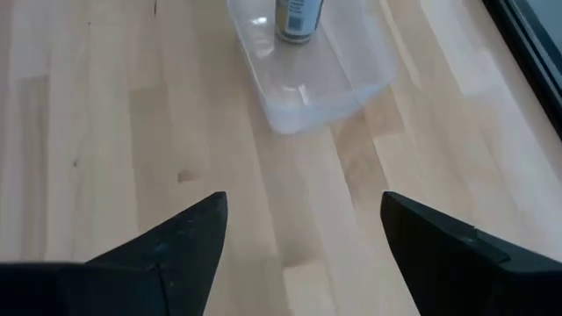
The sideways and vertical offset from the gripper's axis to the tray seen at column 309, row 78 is 26mm right and 22mm up.
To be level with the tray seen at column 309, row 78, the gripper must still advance 290mm.
